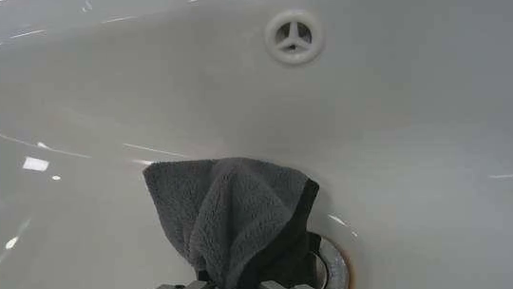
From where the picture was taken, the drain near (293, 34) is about 175 millimetres away.
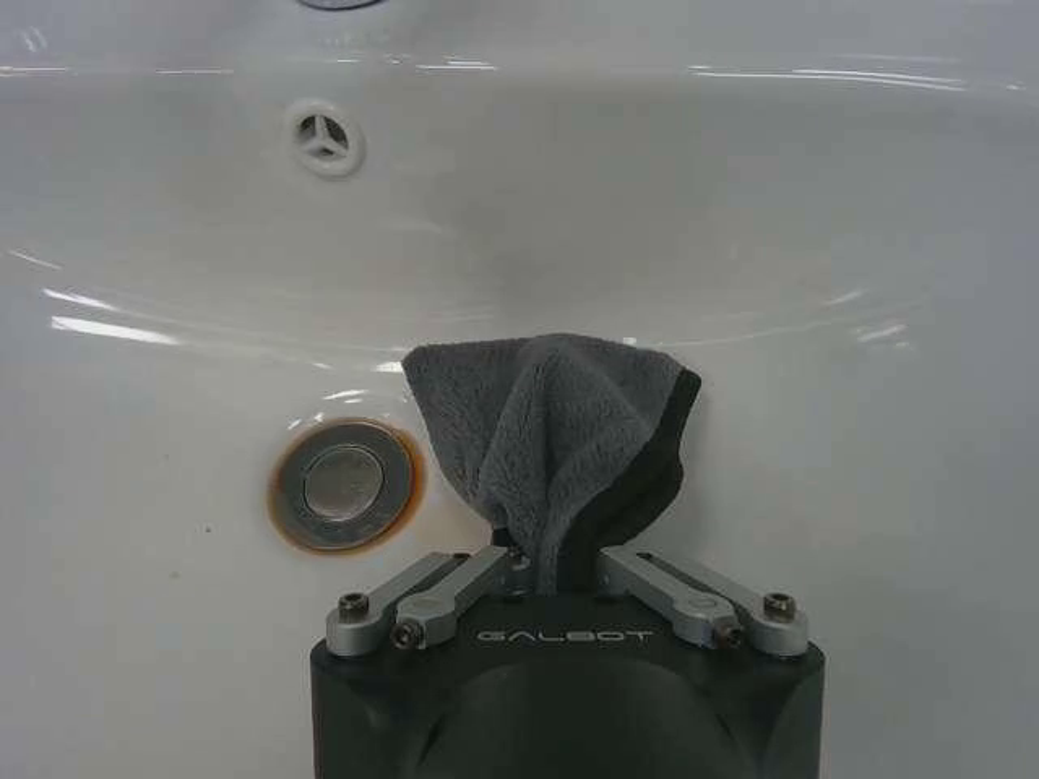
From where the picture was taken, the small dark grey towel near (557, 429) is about 184 millimetres away.
